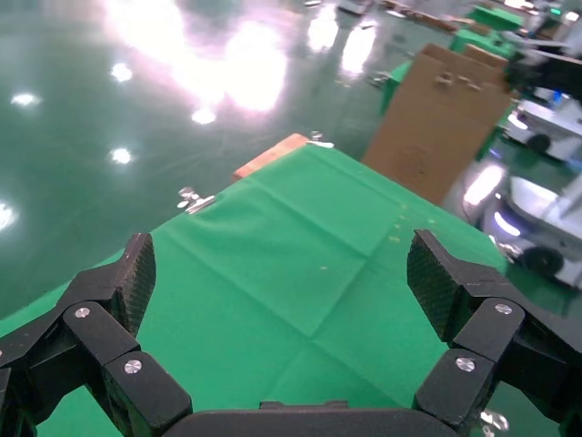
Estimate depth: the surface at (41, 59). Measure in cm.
228.5 cm
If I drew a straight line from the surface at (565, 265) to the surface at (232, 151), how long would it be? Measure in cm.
194.2 cm
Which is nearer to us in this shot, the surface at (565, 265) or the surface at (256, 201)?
The surface at (256, 201)
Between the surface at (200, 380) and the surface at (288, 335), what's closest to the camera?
The surface at (200, 380)
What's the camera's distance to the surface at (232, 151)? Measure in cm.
225.7 cm
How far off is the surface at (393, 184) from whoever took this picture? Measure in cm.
113.3 cm
